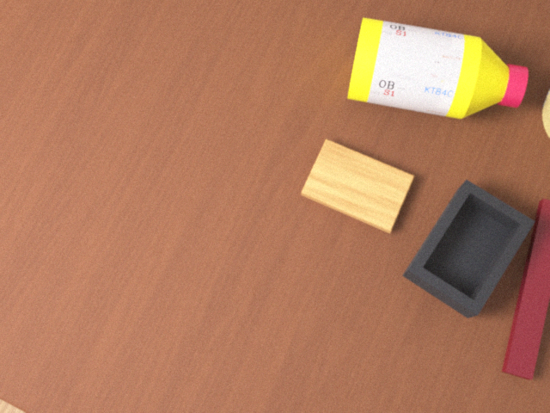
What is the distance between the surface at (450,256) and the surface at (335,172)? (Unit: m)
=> 0.10 m.
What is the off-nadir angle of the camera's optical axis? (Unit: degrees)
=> 14°.
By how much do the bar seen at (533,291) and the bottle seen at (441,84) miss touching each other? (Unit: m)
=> 0.07 m.
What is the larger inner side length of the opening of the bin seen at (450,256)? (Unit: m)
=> 0.06 m.
